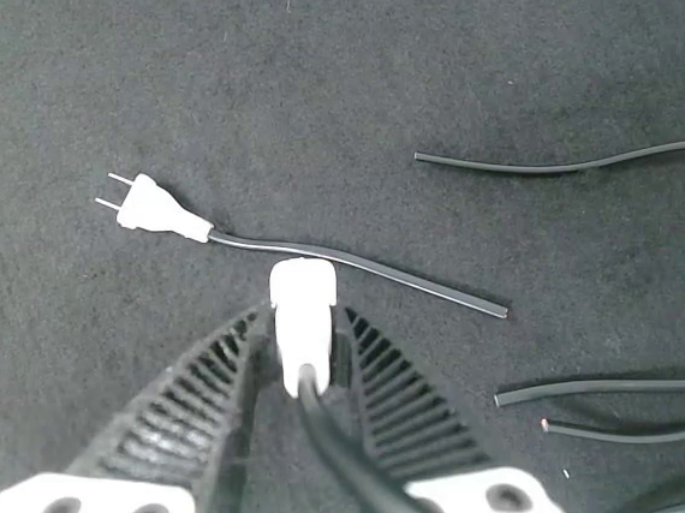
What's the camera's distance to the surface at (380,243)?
Approximately 22.2 centimetres

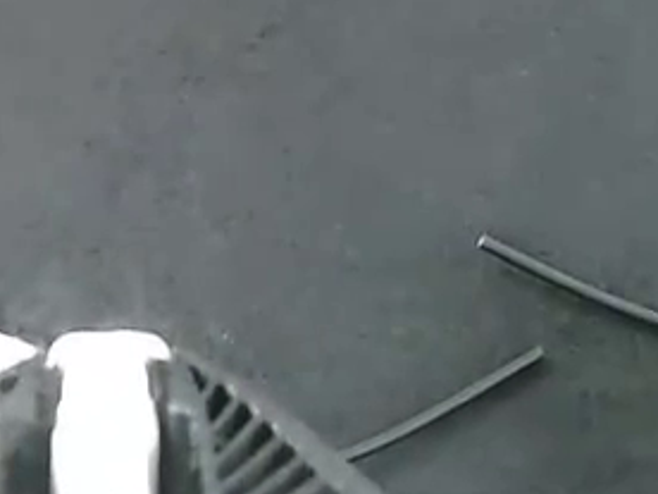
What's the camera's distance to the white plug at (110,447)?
Approximately 11.7 centimetres

